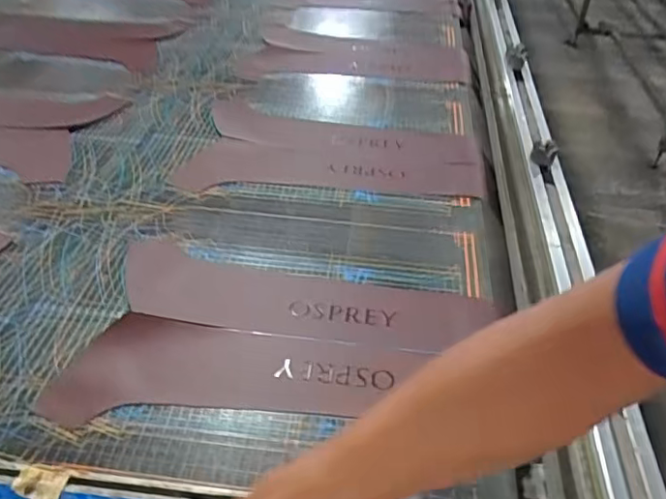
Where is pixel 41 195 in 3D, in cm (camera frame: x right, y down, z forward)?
(-42.6, -7.9, 84.5)

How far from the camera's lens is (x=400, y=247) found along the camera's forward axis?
0.764 m

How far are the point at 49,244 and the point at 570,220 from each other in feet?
2.315

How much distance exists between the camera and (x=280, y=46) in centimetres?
128.5

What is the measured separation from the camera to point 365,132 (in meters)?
1.007

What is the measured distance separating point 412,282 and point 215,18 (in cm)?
108.4

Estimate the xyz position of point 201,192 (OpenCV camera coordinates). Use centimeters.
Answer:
(-19.4, -8.4, 85.0)

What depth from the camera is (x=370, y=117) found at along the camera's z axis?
1.037 m

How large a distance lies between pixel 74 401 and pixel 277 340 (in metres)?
0.212

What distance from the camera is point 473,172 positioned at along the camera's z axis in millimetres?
902

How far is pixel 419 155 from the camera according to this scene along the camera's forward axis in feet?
3.000

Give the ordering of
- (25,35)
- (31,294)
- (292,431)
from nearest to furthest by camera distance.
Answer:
(292,431) < (31,294) < (25,35)

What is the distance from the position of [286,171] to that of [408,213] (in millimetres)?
205

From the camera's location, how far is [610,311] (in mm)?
301

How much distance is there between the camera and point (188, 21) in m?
1.481

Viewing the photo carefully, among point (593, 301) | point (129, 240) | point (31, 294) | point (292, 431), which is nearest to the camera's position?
point (593, 301)

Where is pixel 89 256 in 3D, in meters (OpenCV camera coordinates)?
(-0.316, 0.009, 0.750)

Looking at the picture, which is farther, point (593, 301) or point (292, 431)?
point (292, 431)

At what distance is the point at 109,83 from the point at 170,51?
0.196 metres

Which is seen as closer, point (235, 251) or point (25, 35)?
point (235, 251)

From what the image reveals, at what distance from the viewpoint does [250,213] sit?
0.815 metres

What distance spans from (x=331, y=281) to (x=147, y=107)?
1.856 ft

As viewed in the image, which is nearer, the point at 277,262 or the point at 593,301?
the point at 593,301
